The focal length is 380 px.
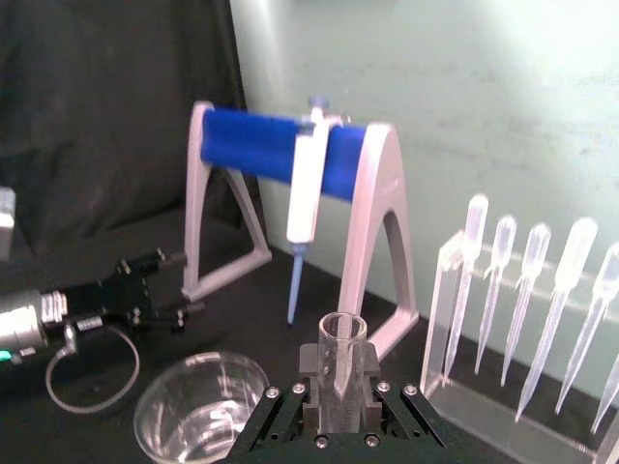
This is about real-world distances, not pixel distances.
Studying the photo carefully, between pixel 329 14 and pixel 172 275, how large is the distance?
60.2 centimetres

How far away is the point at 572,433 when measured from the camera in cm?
36.4

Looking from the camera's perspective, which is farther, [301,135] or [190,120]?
[190,120]

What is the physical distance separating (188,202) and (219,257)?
0.588 ft

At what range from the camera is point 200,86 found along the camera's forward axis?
82.9 centimetres

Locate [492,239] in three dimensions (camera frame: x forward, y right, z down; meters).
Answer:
(0.731, 0.355, 0.012)

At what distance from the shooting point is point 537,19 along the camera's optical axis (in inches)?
21.51

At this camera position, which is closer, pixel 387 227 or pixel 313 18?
pixel 387 227

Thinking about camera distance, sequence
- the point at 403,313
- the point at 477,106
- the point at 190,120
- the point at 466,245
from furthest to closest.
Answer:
the point at 190,120
the point at 477,106
the point at 403,313
the point at 466,245

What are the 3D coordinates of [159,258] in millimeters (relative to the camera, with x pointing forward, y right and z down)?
(449, -177, 30)

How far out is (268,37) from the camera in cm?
91.6

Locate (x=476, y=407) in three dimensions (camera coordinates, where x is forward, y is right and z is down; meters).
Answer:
(0.386, 0.171, 0.178)

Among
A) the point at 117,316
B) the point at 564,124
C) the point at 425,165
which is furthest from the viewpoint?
the point at 425,165

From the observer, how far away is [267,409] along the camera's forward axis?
12.3 centimetres

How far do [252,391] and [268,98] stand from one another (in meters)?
0.844

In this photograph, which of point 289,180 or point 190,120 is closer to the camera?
point 289,180

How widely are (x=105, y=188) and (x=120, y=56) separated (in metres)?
0.255

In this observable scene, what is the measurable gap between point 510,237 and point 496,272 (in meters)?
0.031

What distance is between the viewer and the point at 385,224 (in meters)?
0.403

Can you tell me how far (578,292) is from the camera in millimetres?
269

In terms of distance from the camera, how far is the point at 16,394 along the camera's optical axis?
1.405 feet

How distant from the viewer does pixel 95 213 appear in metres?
0.766

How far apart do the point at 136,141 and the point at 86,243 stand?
22.6 cm
